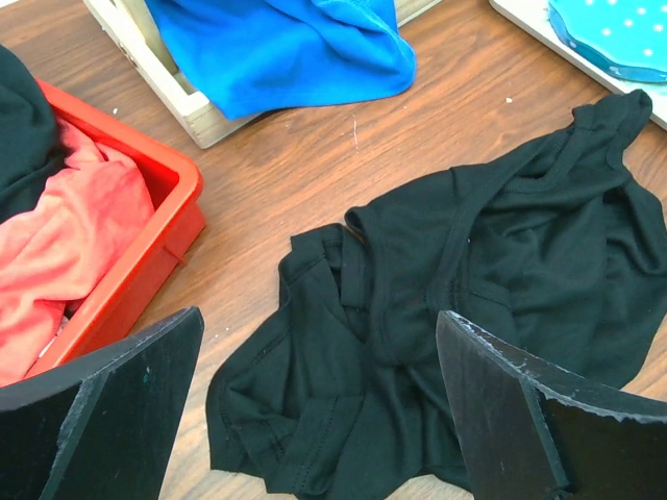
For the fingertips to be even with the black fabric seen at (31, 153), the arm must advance 17.0 cm.
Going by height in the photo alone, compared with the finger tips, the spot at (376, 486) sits lower.
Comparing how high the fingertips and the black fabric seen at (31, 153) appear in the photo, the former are lower.
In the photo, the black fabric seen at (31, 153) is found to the left of the gripper.
